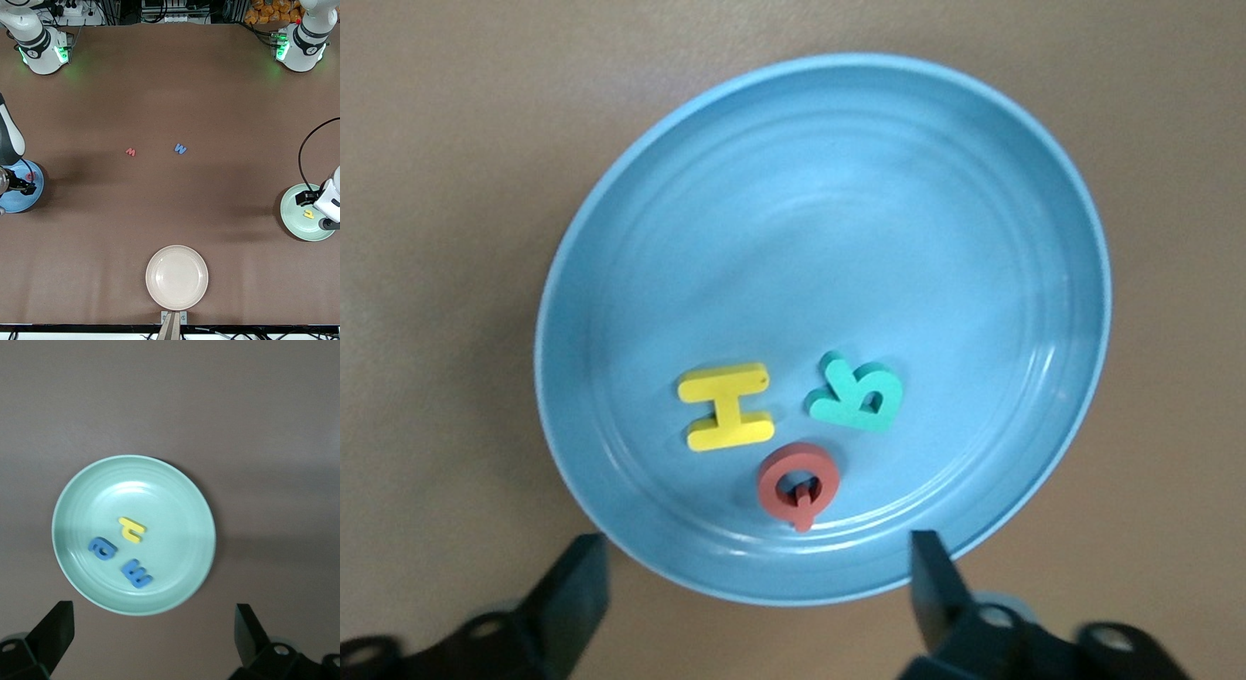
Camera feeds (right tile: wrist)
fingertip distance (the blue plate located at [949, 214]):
0.126 metres.
